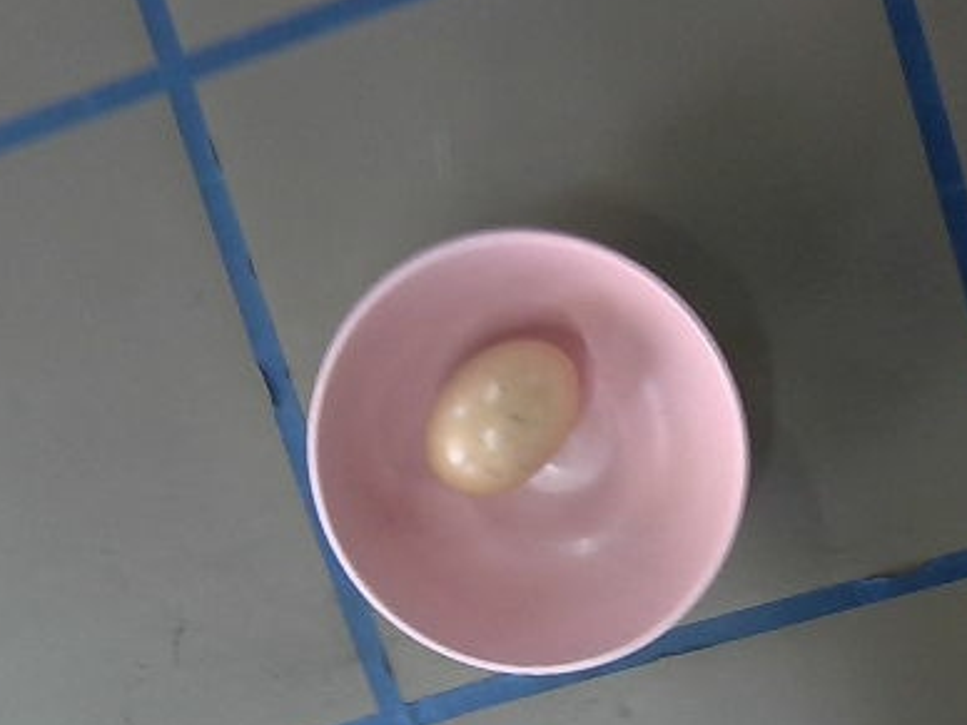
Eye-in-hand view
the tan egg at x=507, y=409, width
4.1 centimetres
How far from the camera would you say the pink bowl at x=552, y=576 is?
38.7 centimetres
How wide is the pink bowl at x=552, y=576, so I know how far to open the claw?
13.5 centimetres
